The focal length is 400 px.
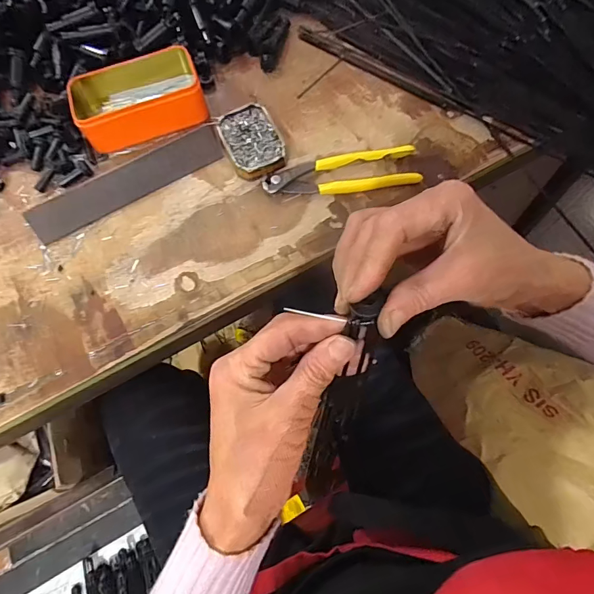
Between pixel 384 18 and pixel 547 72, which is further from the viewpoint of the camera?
pixel 384 18

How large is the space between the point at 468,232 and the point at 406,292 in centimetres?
4.9

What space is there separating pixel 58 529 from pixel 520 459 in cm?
104.8

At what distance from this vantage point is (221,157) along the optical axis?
469 millimetres

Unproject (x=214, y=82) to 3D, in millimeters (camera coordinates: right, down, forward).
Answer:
(-103, -268, 505)

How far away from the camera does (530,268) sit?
0.238 m

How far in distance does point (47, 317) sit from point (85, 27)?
35.4cm

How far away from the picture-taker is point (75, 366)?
386mm

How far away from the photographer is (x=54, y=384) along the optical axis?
0.381 meters

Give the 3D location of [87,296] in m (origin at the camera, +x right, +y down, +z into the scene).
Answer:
(-0.214, -0.001, 0.412)

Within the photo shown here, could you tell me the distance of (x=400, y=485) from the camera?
48.7 centimetres

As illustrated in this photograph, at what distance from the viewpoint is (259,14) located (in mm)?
522

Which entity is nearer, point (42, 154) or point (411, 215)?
point (411, 215)

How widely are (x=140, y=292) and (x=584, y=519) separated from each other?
0.777 meters

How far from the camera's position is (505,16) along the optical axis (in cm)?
44.2

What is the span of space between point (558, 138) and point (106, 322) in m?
0.516

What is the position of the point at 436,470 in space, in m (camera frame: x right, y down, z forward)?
(0.168, 0.210, 0.487)

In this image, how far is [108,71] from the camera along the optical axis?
0.466m

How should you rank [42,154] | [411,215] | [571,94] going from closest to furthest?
1. [411,215]
2. [571,94]
3. [42,154]

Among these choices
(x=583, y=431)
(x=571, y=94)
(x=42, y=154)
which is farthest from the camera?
(x=583, y=431)

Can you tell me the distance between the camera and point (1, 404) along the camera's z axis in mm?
376

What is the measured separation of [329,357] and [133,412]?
29.4 centimetres

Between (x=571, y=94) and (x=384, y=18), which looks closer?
(x=571, y=94)
